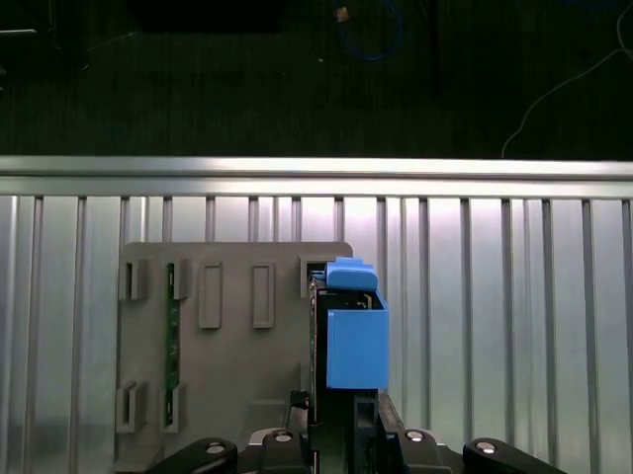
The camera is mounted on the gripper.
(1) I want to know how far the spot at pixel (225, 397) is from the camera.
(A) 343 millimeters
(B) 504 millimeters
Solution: (A) 343 millimeters
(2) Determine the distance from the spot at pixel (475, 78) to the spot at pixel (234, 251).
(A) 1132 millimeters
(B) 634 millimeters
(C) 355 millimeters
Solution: (A) 1132 millimeters
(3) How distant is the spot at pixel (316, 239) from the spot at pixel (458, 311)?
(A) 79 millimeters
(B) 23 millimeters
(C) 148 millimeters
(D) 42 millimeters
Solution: (C) 148 millimeters
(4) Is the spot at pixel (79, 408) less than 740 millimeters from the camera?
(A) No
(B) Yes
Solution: (B) Yes
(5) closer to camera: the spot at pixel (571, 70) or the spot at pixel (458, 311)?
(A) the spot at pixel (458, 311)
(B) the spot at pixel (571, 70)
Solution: (A) the spot at pixel (458, 311)
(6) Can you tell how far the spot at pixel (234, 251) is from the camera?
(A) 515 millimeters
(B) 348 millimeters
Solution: (B) 348 millimeters
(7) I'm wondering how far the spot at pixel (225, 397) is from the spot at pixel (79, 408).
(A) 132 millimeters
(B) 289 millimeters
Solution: (A) 132 millimeters
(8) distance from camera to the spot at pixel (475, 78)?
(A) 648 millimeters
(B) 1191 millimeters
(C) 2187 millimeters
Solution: (B) 1191 millimeters
